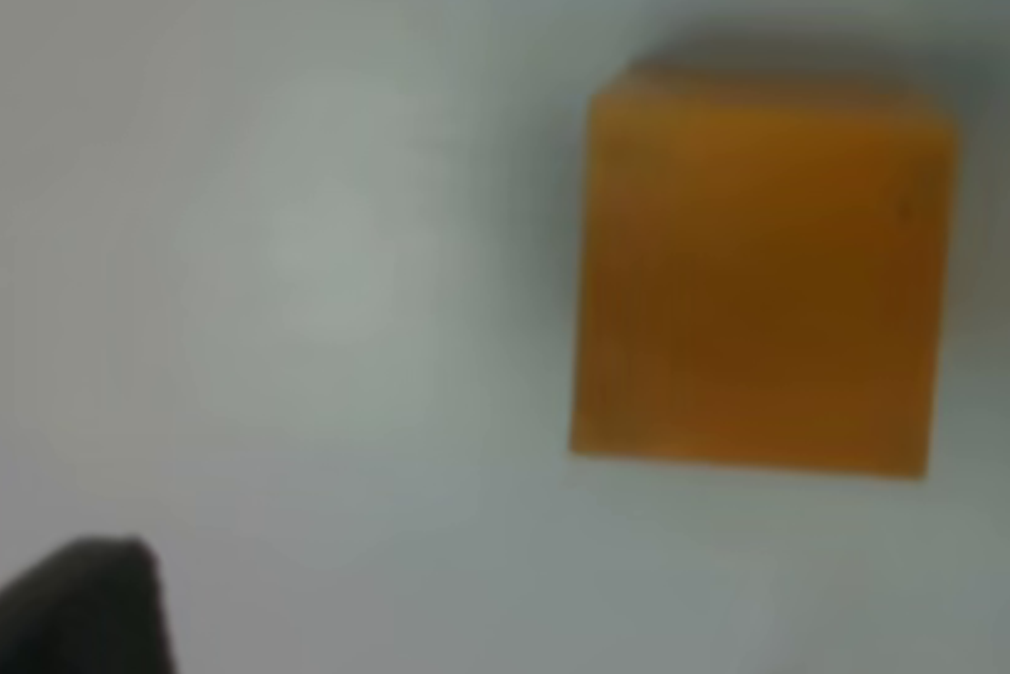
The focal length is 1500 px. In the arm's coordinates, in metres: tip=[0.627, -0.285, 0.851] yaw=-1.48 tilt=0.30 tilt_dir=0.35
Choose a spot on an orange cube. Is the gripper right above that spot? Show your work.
Orange cube: at (761, 273)
Where the gripper would land: (756, 435)
Gap right in the picture ≈ 0.000 m
Gap up in the picture ≈ 0.019 m
Picture right, in the arm's axes = (cos(yaw), sin(yaw)) = (cos(-1.48), sin(-1.48)) = (0.091, -0.996)
Picture up, in the arm's axes = (-sin(yaw), cos(yaw)) = (0.996, 0.091)
Move = gap right × picture right + gap up × picture up = 0.000 × (0.091, -0.996) + 0.019 × (0.996, 0.091) = (0.019, 0.002) m
New position = tip + move = (0.627, -0.285) + (0.019, 0.002) = (0.646, -0.283) m
Distance to move = √(0.019² + 0.002²) = 0.019 m
Lined up (within 0.02 m)? 0.019 < 0.02, so yes
